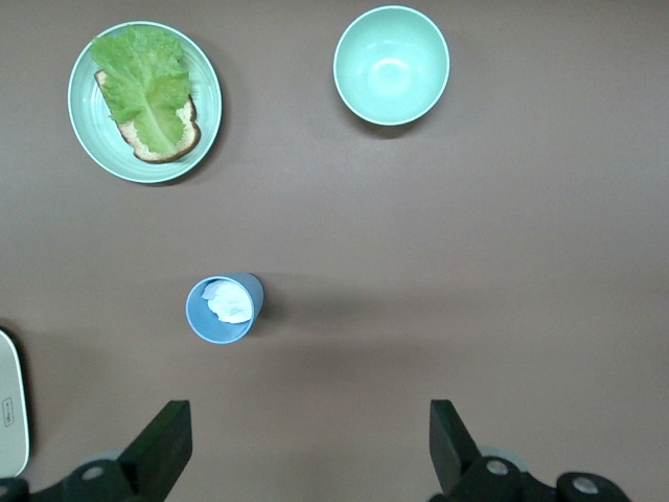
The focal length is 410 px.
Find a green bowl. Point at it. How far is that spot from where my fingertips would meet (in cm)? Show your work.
Where the fingertips would meet: pixel (312, 408), depth ≈ 16.4 cm
Green bowl: pixel (391, 54), depth ≈ 50.3 cm
Ahead = object depth - fingertip depth = 50.3 - 16.4 = 33.9 cm
Right of the fingertips ≈ 7.7 cm
Down from the fingertips ≈ -31.3 cm
Straight-line distance = sqrt(ahead^2 + right^2 + down^2) = sqrt(33.9^2 + 7.7^2 + (-31.3)^2) = 46.8 cm
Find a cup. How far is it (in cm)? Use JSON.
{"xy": [212, 329], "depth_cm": 49.3}
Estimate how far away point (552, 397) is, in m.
0.562
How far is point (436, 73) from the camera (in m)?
0.484
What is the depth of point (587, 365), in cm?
55.5
